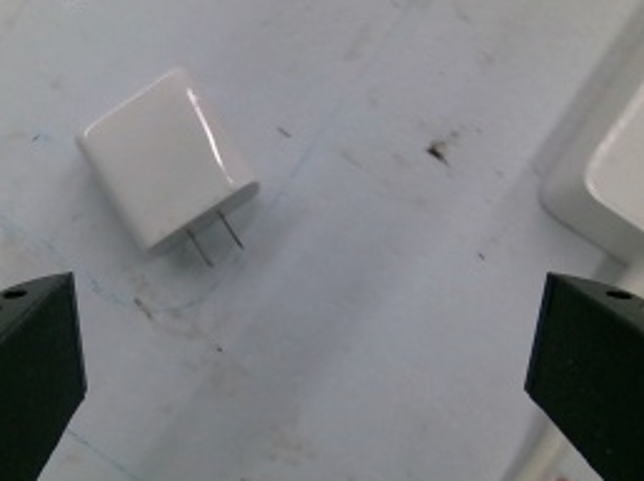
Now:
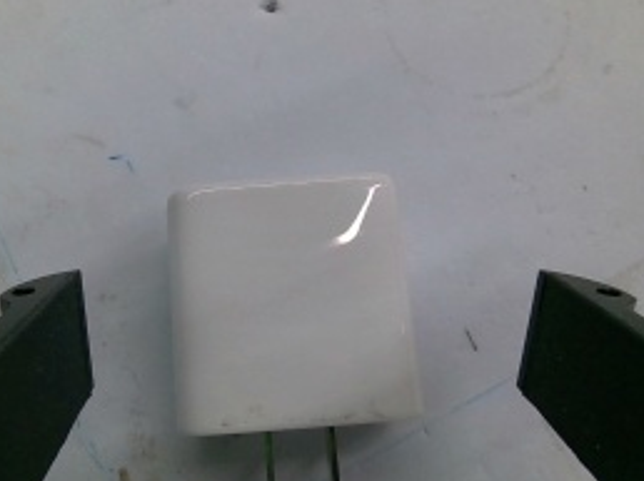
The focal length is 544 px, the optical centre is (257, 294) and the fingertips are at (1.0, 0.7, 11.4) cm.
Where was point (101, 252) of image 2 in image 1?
[59, 194]
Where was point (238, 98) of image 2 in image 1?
[85, 63]
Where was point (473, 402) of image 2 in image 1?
[302, 166]
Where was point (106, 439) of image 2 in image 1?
[118, 289]
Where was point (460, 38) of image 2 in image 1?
out of view
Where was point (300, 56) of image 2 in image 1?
[106, 18]
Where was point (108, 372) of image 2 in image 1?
[99, 256]
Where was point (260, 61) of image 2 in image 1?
[85, 33]
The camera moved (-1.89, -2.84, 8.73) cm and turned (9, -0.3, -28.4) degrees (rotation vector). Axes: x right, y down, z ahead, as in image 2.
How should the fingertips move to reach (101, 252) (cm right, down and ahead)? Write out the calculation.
Match in image 1: (59, 194)
Lens distortion: small
Without the rotation = (59, 194) rotated by (-9, 0.3, 28.4) degrees = (117, 199)
Disparity in y = 199 − 252 = -53 px
Pixels from centre = 199 − 294 = -95 px
Depth = (focal length × move down − pixels from centre × move ahead) / disparity = (544 × (-2.84) − (-95) × 8.73) / (-53) = (-1544.96 − (-829.35)) / (-53) = -715.61 / (-53) = 13.5 cm
Right of the camera = (x − centre x) × depth / focal length = (101 − 257) × 13.5 / 544 = -3.9 cm
Down from the camera = (y − centre y) × depth / focal length = (252 − 294) × 13.5 / 544 = -1.0 cm
Offset = (right, down, depth) − fingertips = (-3.9, -1.0, 13.5) − (1.0, 0.7, 11.4) = (-4.9, -1.7, 2.1) cm
If I closed now, would that point be between the fingertips? no
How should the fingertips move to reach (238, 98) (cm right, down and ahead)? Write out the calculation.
Match in image 1: (85, 63)
Lens distortion: small
Without the rotation = (85, 63) rotated by (-9, 0.3, 28.4) degrees = (201, 107)
Disparity in x = 201 − 238 = -37 px
Pixels from centre = 201 − 257 = -56 px
Depth = (focal length × move right − pixels from centre × move ahead) / disparity = (544 × (-1.89) − (-56) × 8.73) / (-37) = (-1028.16 − (-488.88)) / (-37) = -539.28 / (-37) = 14.6 cm
Right of the camera = (x − centre x) × depth / focal length = (238 − 257) × 14.6 / 544 = -0.5 cm
Down from the camera = (y − centre y) × depth / focal length = (98 − 294) × 14.6 / 544 = -5.3 cm
Offset = (right, down, depth) − fingertips = (-0.5, -5.3, 14.6) − (1.0, 0.7, 11.4) = (-1.5, -6.0, 3.2) cm
If I closed now, would that point be between the fingertips? no
